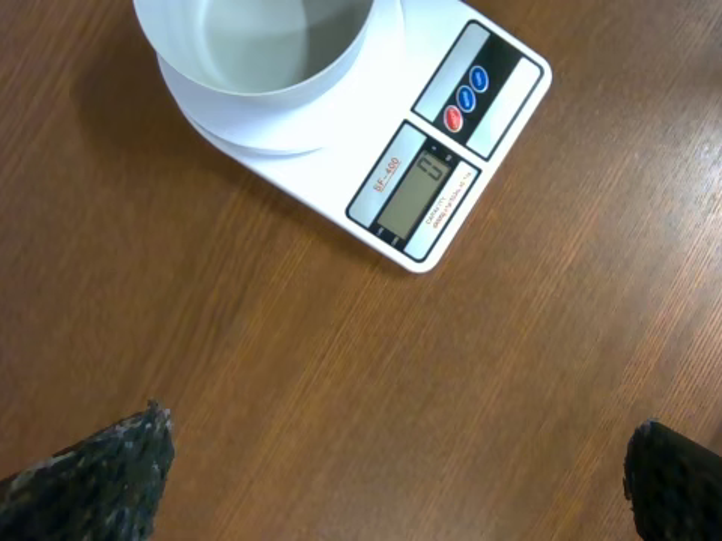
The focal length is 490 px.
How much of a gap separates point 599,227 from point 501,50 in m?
0.124

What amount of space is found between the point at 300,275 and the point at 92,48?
0.678ft

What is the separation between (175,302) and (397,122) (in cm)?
18.0

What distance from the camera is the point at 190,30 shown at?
27.2 cm

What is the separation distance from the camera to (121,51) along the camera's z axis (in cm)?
33.7

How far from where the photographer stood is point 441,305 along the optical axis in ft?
0.991

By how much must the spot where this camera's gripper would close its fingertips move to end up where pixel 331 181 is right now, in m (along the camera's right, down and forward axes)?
(-0.025, -0.087, 0.196)

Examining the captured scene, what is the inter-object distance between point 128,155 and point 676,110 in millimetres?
354

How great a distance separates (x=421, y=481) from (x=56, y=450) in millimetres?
233

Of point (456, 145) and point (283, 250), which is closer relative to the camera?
point (456, 145)

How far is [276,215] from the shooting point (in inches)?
12.51

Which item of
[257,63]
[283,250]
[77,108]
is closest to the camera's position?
[257,63]

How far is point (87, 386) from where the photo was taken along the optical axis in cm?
32.6

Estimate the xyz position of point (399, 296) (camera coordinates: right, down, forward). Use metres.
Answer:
(0.025, 0.016, 0.306)

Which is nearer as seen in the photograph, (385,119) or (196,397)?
(385,119)

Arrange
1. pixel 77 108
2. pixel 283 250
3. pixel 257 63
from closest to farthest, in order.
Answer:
pixel 257 63 → pixel 283 250 → pixel 77 108

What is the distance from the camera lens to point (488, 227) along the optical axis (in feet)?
0.988

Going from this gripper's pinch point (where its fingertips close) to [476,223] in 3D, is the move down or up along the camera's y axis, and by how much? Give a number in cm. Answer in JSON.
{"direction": "up", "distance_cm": 6.4}

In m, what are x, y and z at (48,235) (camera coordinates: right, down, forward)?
(-0.202, -0.023, 0.336)

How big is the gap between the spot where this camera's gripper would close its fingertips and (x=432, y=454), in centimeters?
22.1

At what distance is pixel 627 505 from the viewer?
28.2 centimetres

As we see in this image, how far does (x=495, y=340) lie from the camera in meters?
0.297

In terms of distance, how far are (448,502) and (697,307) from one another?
196 mm

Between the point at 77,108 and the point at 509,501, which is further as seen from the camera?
the point at 77,108

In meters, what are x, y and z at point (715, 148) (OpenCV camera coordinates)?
(0.224, -0.078, 0.287)

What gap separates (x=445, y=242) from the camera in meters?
0.289

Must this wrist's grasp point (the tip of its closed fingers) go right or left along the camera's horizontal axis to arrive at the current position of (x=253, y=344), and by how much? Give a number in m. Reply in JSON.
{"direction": "left", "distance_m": 0.075}
